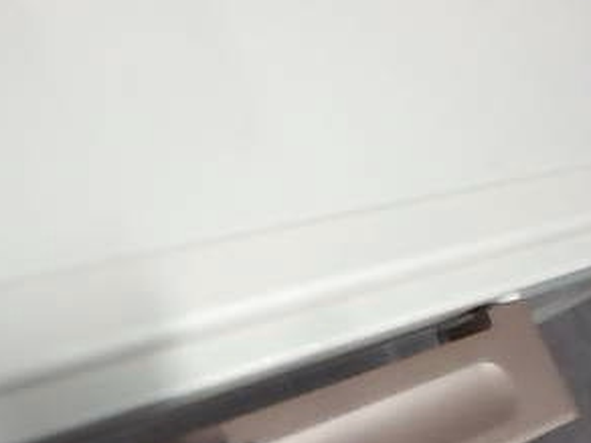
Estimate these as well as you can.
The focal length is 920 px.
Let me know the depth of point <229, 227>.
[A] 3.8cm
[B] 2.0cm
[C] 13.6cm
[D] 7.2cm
[C]

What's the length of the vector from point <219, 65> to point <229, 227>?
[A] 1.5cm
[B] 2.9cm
[B]

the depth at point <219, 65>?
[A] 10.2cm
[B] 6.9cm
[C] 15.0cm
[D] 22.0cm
[C]

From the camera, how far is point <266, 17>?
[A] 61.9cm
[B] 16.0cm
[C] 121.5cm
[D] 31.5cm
[B]

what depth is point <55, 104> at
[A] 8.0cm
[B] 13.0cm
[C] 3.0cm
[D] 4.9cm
[B]

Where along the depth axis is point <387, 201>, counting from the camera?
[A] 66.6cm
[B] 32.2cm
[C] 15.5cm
[C]

